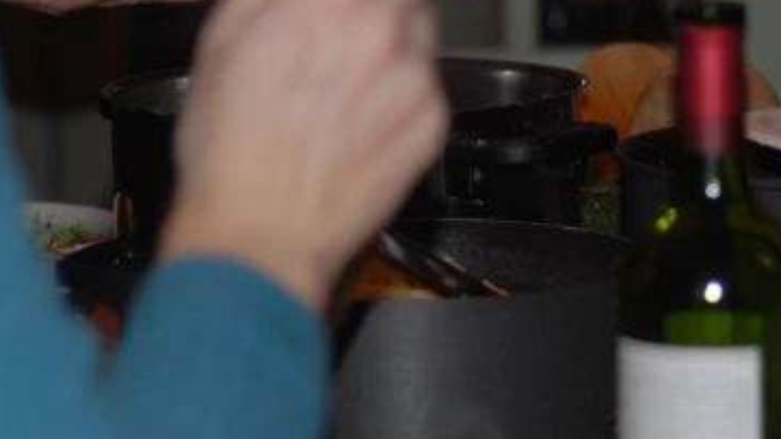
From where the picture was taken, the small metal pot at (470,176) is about 1.83 m away.
